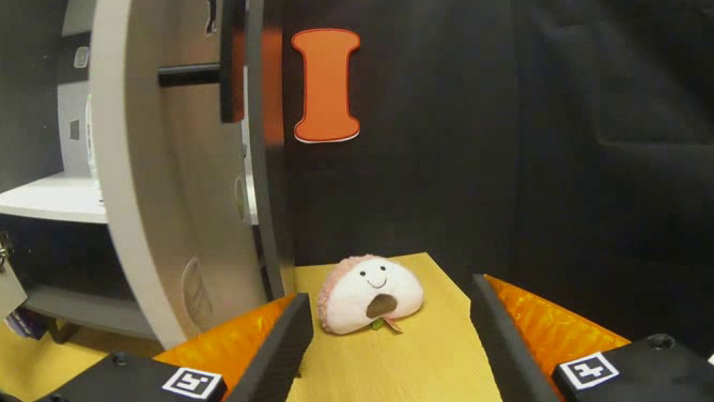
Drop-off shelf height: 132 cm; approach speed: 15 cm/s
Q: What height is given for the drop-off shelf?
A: The drop-off shelf height is given as 132 cm.
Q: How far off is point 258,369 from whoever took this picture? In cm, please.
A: Approximately 9.3 cm.
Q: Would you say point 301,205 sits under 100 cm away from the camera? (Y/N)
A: Y
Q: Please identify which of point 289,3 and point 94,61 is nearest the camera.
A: Point 94,61 is the nearer one.
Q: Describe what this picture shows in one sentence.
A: A gripper with orange-lined fingers faces a smiling pink and white plush toy on a yellow wooden surface, with a black backdrop behind it and a pale open door or panel on the left.
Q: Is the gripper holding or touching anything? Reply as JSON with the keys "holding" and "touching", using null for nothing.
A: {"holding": null, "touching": null}
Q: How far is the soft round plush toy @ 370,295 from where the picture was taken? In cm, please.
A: Maybe 61.1 cm.
